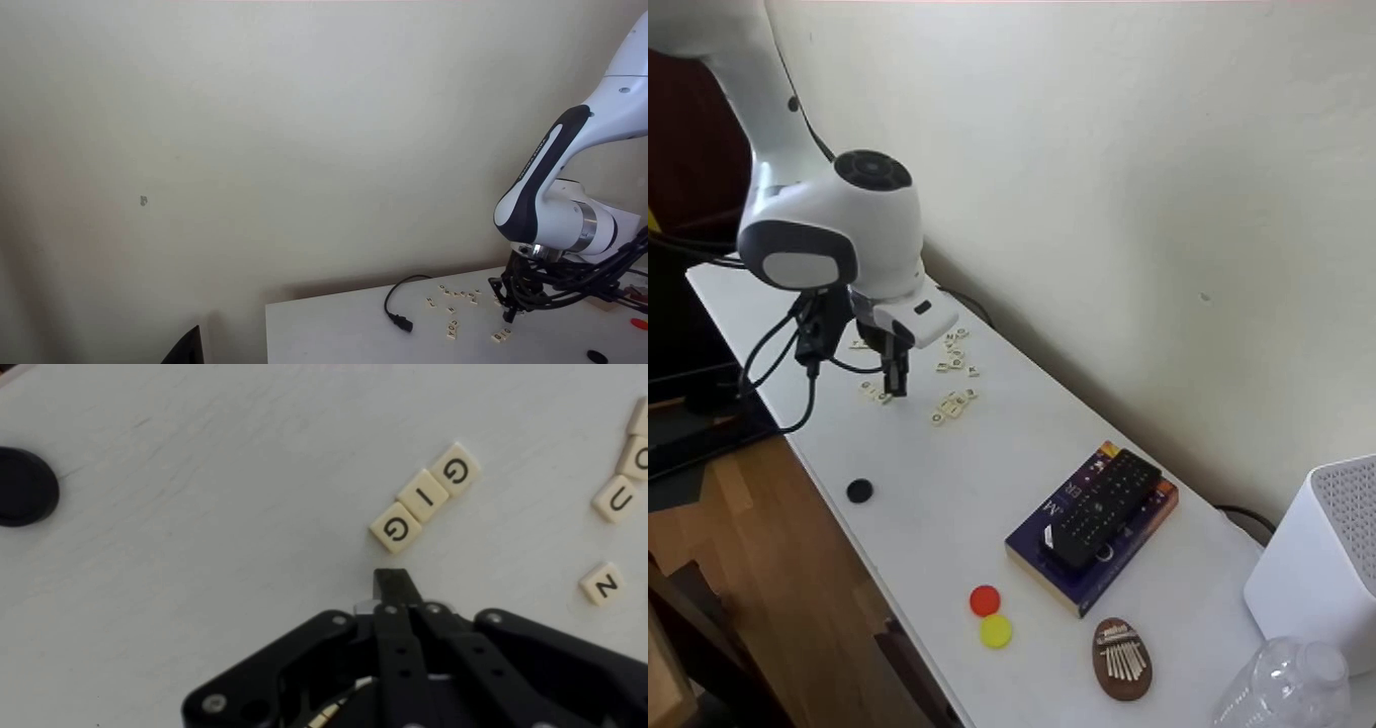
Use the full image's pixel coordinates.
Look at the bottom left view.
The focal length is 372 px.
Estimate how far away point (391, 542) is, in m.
0.178
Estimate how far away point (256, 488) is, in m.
0.163
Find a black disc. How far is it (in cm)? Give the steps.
Location: (25, 486)
Endpoints: (29, 452), (29, 523)
Size in the image = 523 - 452 = 71 px
Real size ~ 2.8 cm
Distance from the camera = focal length * real size / size in the image = 372 * 2.8 / 71 = 14.7 cm
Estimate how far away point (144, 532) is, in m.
0.161
